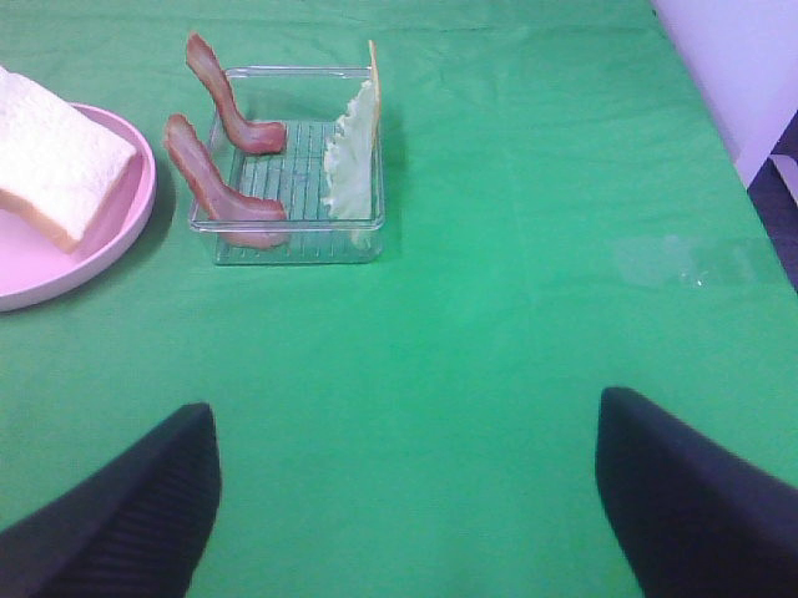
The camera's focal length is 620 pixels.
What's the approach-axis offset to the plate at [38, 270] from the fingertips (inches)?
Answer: About 12.4 in along the axis.
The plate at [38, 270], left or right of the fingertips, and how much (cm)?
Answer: 24.5 cm left, approximately.
